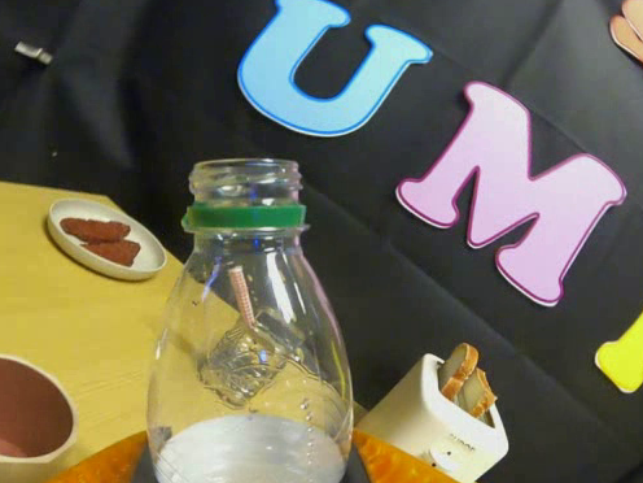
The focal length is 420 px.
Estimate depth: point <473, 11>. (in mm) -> It's 677 millimetres away.
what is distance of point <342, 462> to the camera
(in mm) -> Looks like 108 millimetres.
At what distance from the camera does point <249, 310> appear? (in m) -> 0.098 metres from the camera.
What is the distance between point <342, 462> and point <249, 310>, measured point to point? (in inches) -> Just about 2.4 inches.
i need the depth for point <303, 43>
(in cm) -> I'd estimate 74.2 centimetres.
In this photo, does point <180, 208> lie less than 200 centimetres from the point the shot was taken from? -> yes
